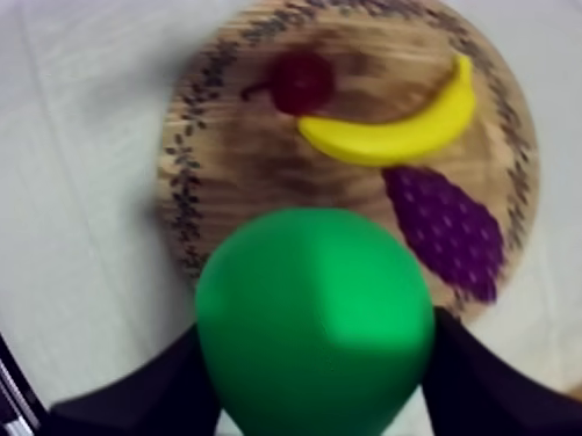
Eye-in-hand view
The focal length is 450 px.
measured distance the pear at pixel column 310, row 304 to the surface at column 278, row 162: 24 cm
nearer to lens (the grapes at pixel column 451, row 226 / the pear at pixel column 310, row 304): The pear
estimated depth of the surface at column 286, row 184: 33 cm
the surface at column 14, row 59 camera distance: 29 cm
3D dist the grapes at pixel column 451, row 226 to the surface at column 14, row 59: 36 cm
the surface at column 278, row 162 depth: 33 cm
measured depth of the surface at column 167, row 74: 31 cm
